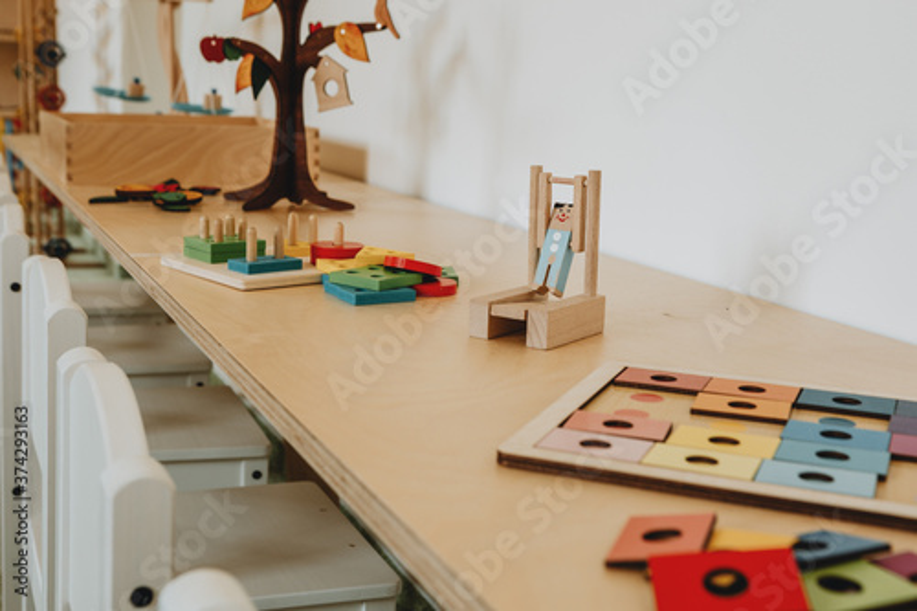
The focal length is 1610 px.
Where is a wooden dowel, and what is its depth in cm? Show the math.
Pixel: (593, 232)
Endpoints: (589, 296), (595, 171)
Apparent span = sqrt((595 - 589)^2 + (296 - 171)^2) = 125 px
Physical span ≈ 10.5 cm
Distance from the camera = focal length * physical span / apparent span = 1610 * 10.5 / 125 = 135.2 cm
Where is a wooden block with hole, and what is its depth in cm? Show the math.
Pixel: (703, 461)
Endpoints: (646, 455), (756, 468)
Apparent span = sqrt((756 - 646)^2 + (468 - 455)^2) = 111 px
Physical span ≈ 7.2 cm
Distance from the camera = focal length * physical span / apparent span = 1610 * 7.2 / 111 = 104.4 cm
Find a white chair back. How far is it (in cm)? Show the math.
Pixel: (37, 400)
Endpoints: (41, 610), (44, 257)
Apparent span = sqrt((44 - 41)^2 + (610 - 257)^2) = 353 px
Physical span ≈ 29.9 cm
Distance from the camera = focal length * physical span / apparent span = 1610 * 29.9 / 353 = 136.4 cm
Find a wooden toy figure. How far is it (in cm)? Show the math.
Pixel: (556, 252)
Endpoints: (547, 292), (565, 204)
Apparent span = sqrt((565 - 547)^2 + (292 - 204)^2) = 90 px
Physical span ≈ 7.7 cm
Distance from the camera = focal length * physical span / apparent span = 1610 * 7.7 / 90 = 137.7 cm
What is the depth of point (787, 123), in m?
1.504
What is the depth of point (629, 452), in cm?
105.3
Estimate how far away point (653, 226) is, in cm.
170.8
